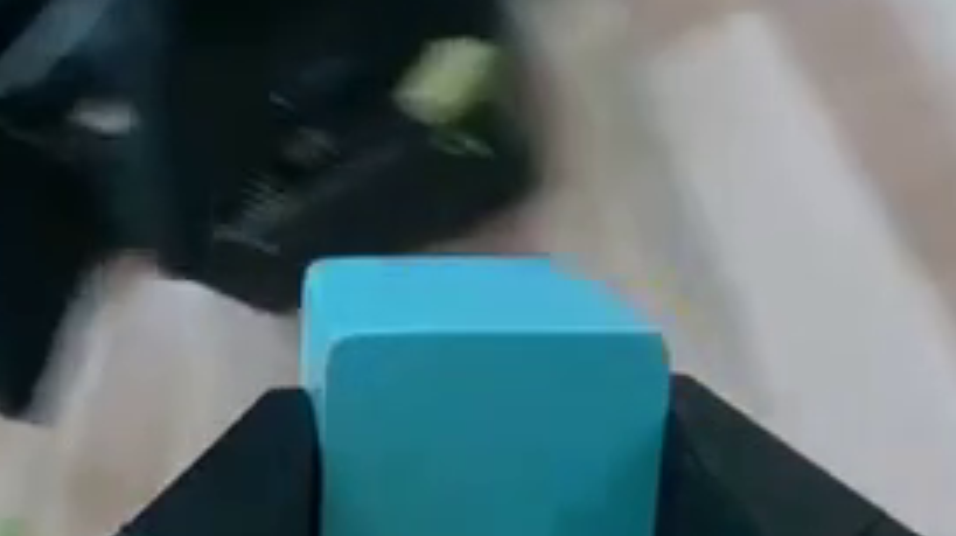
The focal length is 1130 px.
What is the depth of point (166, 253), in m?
0.170
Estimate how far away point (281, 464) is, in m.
0.087
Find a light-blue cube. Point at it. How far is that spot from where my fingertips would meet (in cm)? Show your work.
Where the fingertips would meet: pixel (453, 440), depth ≈ 10.9 cm
Light-blue cube: pixel (485, 373), depth ≈ 9.3 cm
Forward = object depth - fingertip depth = 9.3 - 10.9 = -1.6 cm
Right of the fingertips ≈ 0.1 cm
Down from the fingertips ≈ -0.8 cm
Distance = √(forward² + right² + down²) = √((-1.6)² + 0.1² + (-0.8)²) = 1.8 cm
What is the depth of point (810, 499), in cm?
7.9
